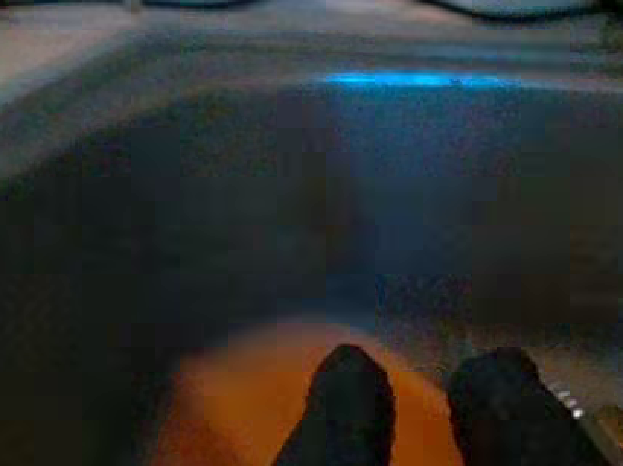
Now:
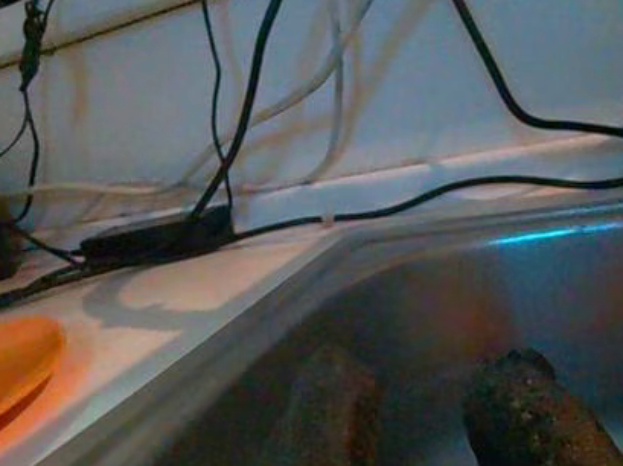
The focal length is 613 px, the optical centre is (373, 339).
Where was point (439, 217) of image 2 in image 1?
[285, 25]
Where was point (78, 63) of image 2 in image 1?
out of view
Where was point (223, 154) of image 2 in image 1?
out of view
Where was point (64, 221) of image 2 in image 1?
out of view
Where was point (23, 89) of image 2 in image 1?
out of view
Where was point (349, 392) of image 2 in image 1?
on the gripper
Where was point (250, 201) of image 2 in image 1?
out of view
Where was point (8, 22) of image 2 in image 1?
out of view
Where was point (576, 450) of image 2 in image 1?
on the gripper
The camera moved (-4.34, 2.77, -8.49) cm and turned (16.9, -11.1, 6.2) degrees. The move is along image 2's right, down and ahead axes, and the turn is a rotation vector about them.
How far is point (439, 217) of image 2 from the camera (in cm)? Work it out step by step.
Match in image 1: (285, 25)
Lens distortion: small
With the camera's turn undone = (285, 25) rotated by (-16.9, 11.1, -6.2) degrees = (387, 235)
Parallax in x = 387 - 439 = -52 px
Pixels from centre = 387 - 373 = 14 px
Depth = (focal length * move right - pixels from centre * move ahead) / parallax = (613 * (-4.34) - 14 * (-8.49)) / (-52) = (-2660.42 - (-118.86)) / (-52) = -2541.56 / (-52) = 48.9 cm
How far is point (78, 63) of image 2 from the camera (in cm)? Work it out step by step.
Match in image 1: out of view, so can't triangulate
Depth by eye: about 56.2 cm
